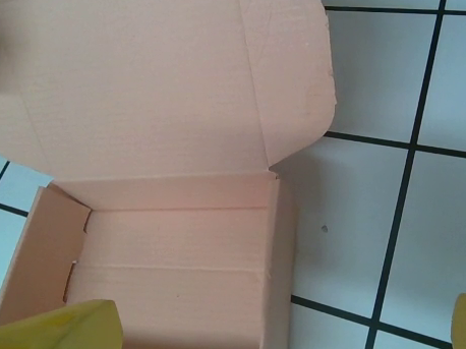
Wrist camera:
Q1. What is the fingertip distance to the lid at pixel 124,74 in centimeters?
A1. I'd put it at 15.7 centimetres.

